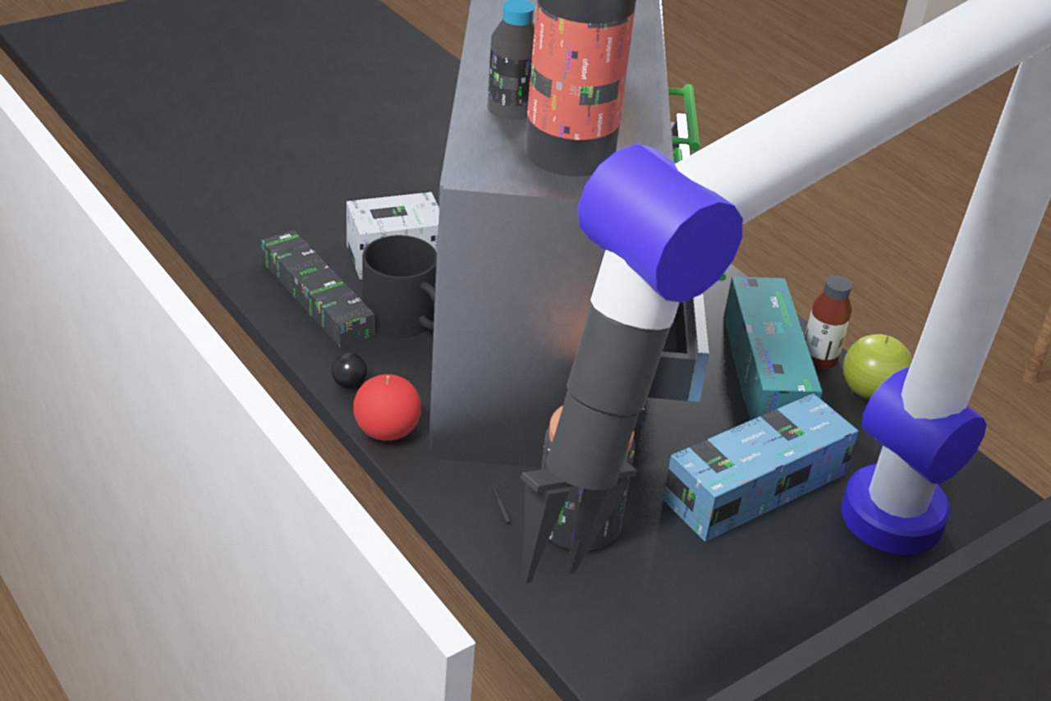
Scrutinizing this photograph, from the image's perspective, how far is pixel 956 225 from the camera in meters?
3.332

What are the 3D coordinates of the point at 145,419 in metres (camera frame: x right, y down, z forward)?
(-0.329, 0.060, 1.202)

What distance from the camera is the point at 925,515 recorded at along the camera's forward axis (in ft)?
4.659

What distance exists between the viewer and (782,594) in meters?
1.367

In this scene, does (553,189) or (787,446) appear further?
(787,446)

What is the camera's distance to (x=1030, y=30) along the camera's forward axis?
1.048m

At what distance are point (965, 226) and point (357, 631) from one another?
66.3 cm

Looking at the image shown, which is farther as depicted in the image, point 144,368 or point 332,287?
point 332,287

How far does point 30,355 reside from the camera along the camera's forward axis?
4.963ft

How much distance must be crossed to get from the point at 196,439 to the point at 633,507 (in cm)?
52.1

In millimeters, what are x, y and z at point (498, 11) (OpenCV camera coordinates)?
(-30, -384, 1570)

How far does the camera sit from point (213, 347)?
1.020 metres

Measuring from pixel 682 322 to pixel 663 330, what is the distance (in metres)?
0.473

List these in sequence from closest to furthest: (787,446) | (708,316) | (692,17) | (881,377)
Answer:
(787,446) < (881,377) < (708,316) < (692,17)

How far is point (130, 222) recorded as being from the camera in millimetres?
3083

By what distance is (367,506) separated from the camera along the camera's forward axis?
245.6 centimetres

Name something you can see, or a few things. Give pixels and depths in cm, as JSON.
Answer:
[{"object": "bottle", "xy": [829, 323], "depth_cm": 160.9}]

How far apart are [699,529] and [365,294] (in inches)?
19.19
